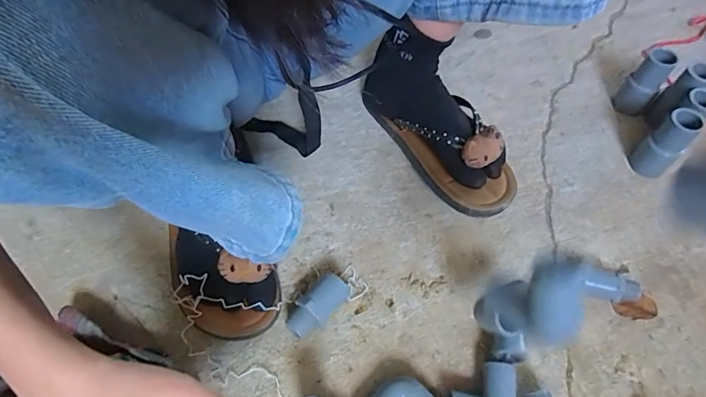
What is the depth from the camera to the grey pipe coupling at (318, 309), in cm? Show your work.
Opposite edges: (342, 279), (290, 331)
Physical size parallel to the image plane ~ 7.1 cm
Size in the image = sqrt((342 - 290)**2 + (331 - 279)**2) = 74 px
Focal length ~ 440 px
Depth = focal length * physical size / size in the image = 440 * 7.1 / 74 = 42.2 cm
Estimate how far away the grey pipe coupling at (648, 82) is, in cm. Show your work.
Opposite edges: (671, 50), (619, 112)
Physical size parallel to the image plane ~ 10.0 cm
Size in the image = sqrt((671 - 619)**2 + (112 - 50)**2) = 81 px
Depth = focal length * physical size / size in the image = 440 * 10.0 / 81 = 54.3 cm
